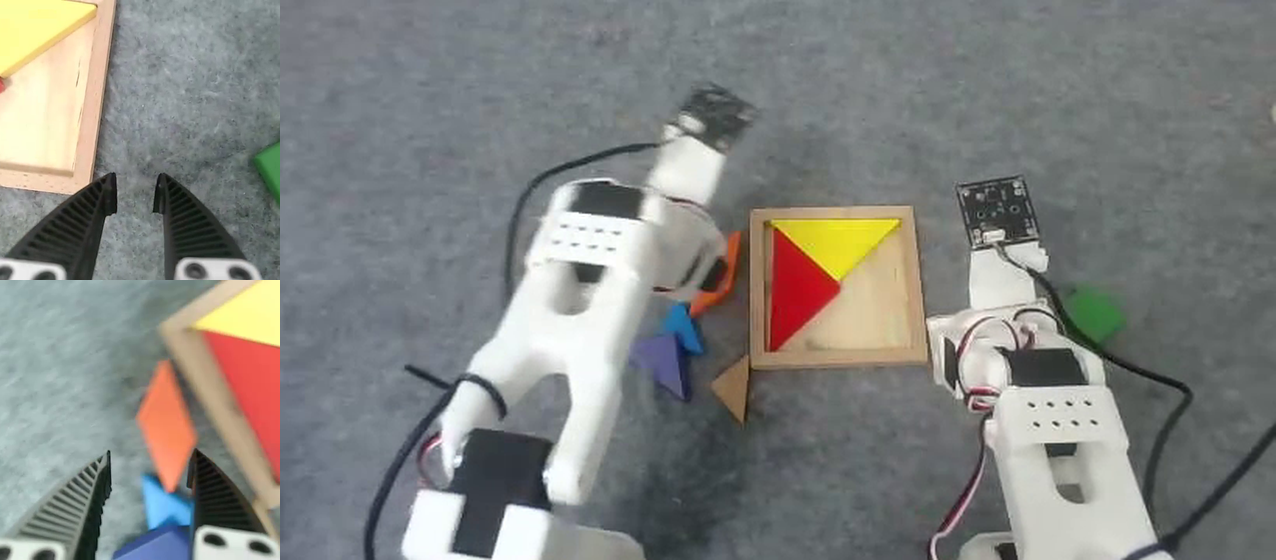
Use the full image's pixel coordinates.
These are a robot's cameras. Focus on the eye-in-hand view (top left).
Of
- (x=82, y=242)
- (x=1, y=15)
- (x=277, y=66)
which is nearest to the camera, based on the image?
(x=82, y=242)

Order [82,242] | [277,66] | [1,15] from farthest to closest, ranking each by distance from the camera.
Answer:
[277,66], [1,15], [82,242]

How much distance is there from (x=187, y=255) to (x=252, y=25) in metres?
0.15

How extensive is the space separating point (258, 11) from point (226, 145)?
0.294ft

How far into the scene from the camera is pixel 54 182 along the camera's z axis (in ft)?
0.49

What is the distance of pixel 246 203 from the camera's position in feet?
0.54

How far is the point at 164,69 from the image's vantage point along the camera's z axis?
167 mm

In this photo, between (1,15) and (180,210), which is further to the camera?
(1,15)

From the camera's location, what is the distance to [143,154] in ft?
0.53

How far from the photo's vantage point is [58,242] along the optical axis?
0.09 metres

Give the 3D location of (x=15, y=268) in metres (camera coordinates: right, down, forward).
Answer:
(-0.034, 0.035, 0.072)

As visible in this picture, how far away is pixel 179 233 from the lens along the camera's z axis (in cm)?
9.2

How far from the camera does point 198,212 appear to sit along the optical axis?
0.337ft

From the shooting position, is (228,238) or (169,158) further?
(169,158)

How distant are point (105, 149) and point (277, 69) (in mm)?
120

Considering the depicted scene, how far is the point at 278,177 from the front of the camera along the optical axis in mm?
159

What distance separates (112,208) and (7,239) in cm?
8.0

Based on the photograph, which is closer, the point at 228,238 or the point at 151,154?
the point at 228,238

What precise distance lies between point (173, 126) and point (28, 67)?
96 millimetres

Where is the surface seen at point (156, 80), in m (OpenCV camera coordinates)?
(0.010, -0.037, 0.166)

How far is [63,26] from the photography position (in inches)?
6.10

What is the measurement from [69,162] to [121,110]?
1.77 inches

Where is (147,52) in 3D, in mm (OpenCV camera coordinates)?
(5, -55, 167)
